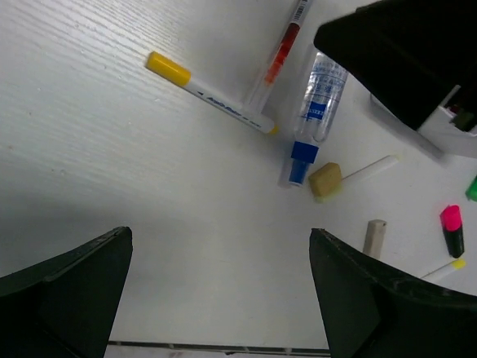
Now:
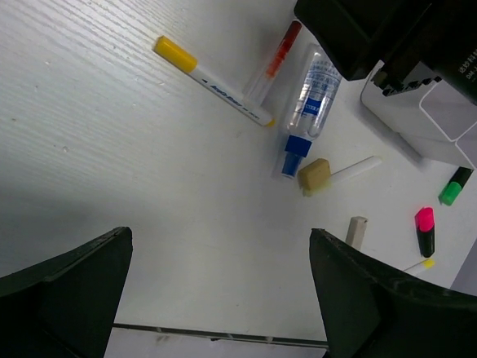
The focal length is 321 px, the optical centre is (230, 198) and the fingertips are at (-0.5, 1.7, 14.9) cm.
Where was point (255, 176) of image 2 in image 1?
[261, 186]
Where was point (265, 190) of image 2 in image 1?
[273, 199]
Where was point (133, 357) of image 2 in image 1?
out of view
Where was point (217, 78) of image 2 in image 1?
[213, 90]
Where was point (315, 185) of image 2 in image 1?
[326, 191]
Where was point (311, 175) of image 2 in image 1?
[321, 181]
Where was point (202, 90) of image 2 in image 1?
[198, 102]
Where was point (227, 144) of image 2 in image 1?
[228, 155]
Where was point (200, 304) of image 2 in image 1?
[212, 318]
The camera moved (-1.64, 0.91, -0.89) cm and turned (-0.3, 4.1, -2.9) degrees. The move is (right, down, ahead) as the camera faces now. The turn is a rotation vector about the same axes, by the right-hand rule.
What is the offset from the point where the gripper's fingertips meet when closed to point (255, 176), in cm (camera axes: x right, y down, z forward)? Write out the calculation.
In image 1: (261, 186)
Lens distortion: small
Corrected for the turn = (261, 186) rotated by (0.3, -4.1, 2.9) degrees = (239, 185)
Parallax in x = 239 - 255 = -16 px
Pixels from centre = 239 - 230 = 9 px
Depth = (focal length × move right - pixels from centre × move ahead) / parallax = (321 × (-1.64) - 9 × (-0.89)) / (-16) = (-526.44 - (-8.01)) / (-16) = -518.43 / (-16) = 32.4 cm
Right of the camera = (x - centre x) × depth / focal length = (255 - 230) × 32.4 / 321 = 2.5 cm
Down from the camera = (y - centre y) × depth / focal length = (176 - 198) × 32.4 / 321 = -2.2 cm
Offset = (right, down, depth) - fingertips = (2.5, -2.2, 32.4) - (-0.5, 1.7, 14.9) = (3.0, -3.9, 17.5) cm
Between the fingers? no
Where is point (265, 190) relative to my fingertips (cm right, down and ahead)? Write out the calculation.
In image 1: (273, 199)
Lens distortion: small
Corrected for the turn = (273, 199) rotated by (0.3, -4.1, 2.9) degrees = (250, 199)
Parallax in x = 250 - 265 = -15 px
Pixels from centre = 250 - 230 = 20 px
Depth = (focal length × move right - pixels from centre × move ahead) / parallax = (321 × (-1.64) - 20 × (-0.89)) / (-15) = (-526.44 - (-17.8)) / (-15) = -508.64 / (-15) = 33.9 cm
Right of the camera = (x - centre x) × depth / focal length = (265 - 230) × 33.9 / 321 = 3.7 cm
Down from the camera = (y - centre y) × depth / focal length = (190 - 198) × 33.9 / 321 = -0.8 cm
Offset = (right, down, depth) - fingertips = (3.7, -0.8, 33.9) - (-0.5, 1.7, 14.9) = (4.2, -2.5, 19.0) cm
Between the fingers? no
